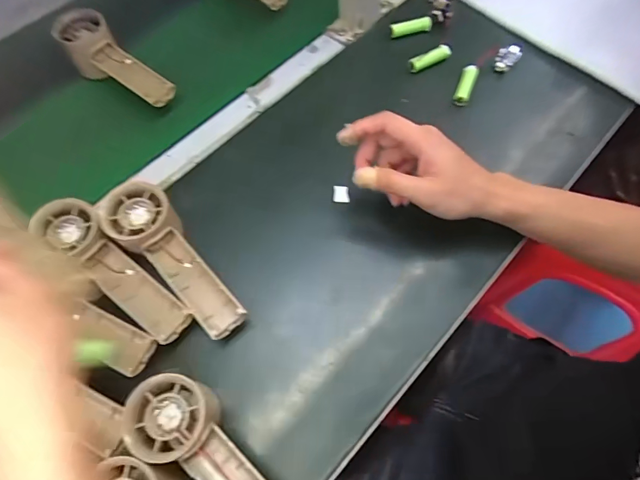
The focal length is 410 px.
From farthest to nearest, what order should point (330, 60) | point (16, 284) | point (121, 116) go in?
point (121, 116) > point (330, 60) > point (16, 284)

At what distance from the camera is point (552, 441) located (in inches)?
15.71

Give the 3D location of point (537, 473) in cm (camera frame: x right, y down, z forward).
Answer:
(20.8, 22.3, 39.0)

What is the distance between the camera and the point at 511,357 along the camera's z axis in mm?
519

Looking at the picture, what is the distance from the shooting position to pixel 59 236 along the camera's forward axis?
0.354 m

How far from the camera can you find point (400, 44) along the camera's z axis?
0.511m

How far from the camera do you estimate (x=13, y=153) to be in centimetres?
56.4

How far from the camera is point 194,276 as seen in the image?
35.7cm

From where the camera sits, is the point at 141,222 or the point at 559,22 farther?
the point at 559,22

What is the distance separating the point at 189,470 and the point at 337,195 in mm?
270

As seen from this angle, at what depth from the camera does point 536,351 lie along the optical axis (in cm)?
53.9

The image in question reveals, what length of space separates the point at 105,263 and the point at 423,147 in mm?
290

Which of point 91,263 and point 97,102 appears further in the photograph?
point 97,102

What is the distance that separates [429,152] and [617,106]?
0.299 m

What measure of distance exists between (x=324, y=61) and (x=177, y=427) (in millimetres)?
433

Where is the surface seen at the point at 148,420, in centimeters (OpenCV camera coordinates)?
(-12.1, 12.7, 28.8)

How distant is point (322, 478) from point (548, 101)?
47.6 cm

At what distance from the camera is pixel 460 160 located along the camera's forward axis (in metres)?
0.344

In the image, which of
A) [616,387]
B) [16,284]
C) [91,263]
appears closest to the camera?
[16,284]

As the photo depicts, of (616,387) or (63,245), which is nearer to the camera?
(63,245)

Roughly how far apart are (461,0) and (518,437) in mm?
516

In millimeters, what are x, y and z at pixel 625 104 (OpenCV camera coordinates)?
(353, -157, 472)

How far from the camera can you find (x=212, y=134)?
1.500 feet
